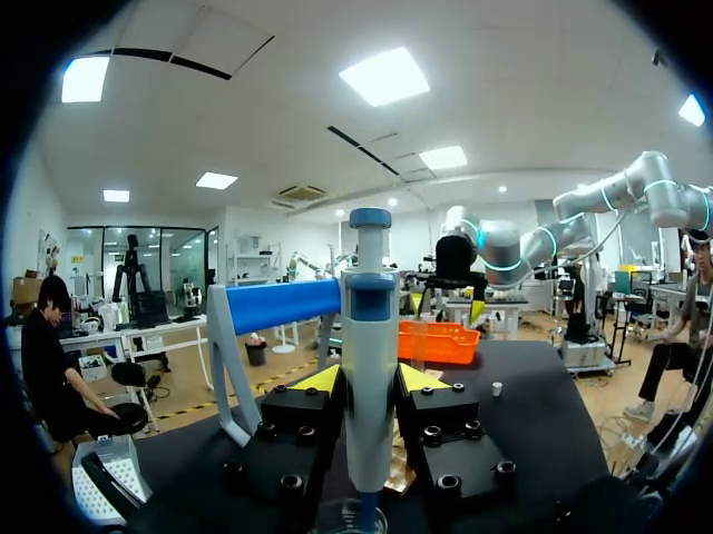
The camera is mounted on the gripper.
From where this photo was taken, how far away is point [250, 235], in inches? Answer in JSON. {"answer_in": 174.2}
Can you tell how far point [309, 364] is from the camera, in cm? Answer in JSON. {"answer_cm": 254.1}
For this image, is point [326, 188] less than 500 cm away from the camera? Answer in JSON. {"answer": true}
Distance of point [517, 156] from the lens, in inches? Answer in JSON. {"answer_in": 104.0}
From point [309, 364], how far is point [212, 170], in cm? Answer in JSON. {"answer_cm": 302.4}
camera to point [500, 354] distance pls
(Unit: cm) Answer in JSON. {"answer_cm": 64.8}
